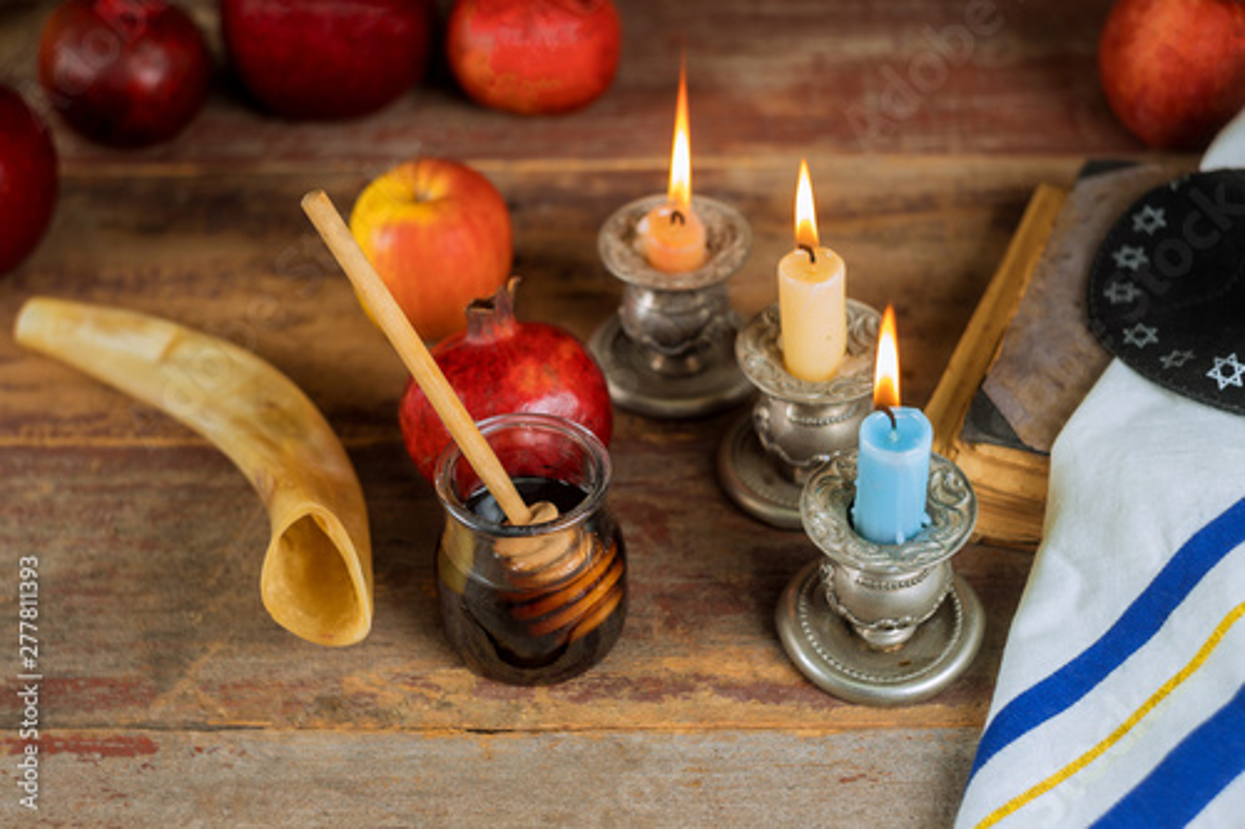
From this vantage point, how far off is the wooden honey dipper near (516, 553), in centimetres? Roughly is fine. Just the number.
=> 66
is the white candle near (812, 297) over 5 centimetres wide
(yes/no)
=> no
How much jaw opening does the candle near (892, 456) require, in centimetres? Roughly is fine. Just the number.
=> 2
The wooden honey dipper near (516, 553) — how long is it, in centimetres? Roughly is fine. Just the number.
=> 17
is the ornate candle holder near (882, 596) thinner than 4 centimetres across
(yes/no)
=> no
